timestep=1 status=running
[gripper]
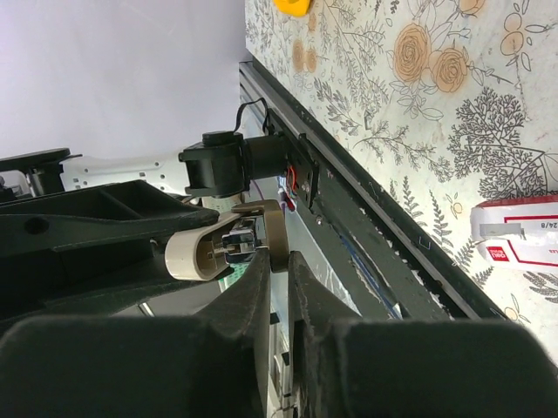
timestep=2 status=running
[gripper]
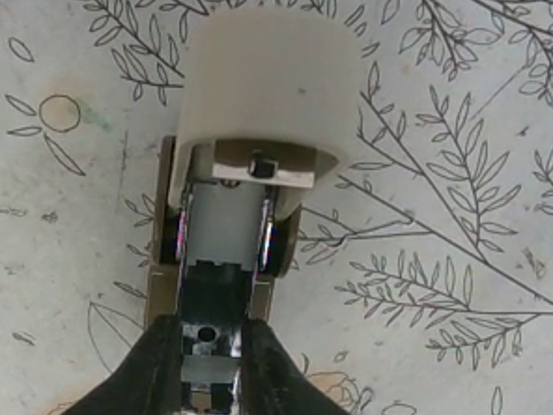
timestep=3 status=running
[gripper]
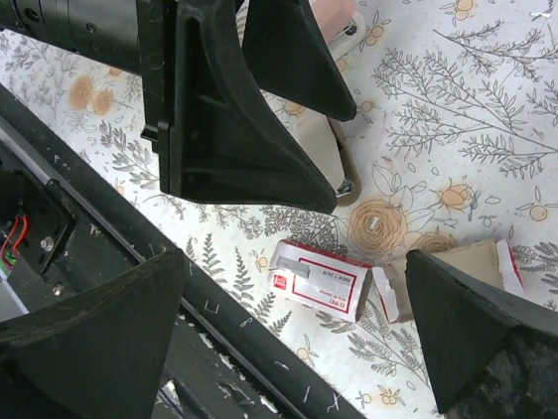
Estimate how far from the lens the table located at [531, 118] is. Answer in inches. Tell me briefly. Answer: Close to 9.1 in.
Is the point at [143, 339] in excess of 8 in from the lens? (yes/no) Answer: No.
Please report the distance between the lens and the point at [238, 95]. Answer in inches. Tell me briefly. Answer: Estimated at 5.5 in.
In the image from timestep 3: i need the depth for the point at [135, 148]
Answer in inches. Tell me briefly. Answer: 15.1 in, roughly.
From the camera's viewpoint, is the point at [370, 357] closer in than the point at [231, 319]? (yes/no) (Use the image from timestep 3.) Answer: Yes.
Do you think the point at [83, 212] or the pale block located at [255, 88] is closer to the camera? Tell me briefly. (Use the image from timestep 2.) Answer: The pale block located at [255, 88] sits closer.
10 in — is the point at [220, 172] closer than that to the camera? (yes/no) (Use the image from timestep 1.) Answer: No.
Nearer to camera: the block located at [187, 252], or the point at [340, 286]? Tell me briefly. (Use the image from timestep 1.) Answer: the block located at [187, 252]
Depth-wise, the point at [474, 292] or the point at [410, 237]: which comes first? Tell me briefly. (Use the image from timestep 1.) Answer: The point at [474, 292] is closest.
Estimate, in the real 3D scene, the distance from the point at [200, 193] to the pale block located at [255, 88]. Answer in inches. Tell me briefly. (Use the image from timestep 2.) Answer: Best guess: 2.2 in.
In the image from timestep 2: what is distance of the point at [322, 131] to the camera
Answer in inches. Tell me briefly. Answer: 3.3 in, roughly.
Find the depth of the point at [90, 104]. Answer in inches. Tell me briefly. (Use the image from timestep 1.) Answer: 26.1 in.
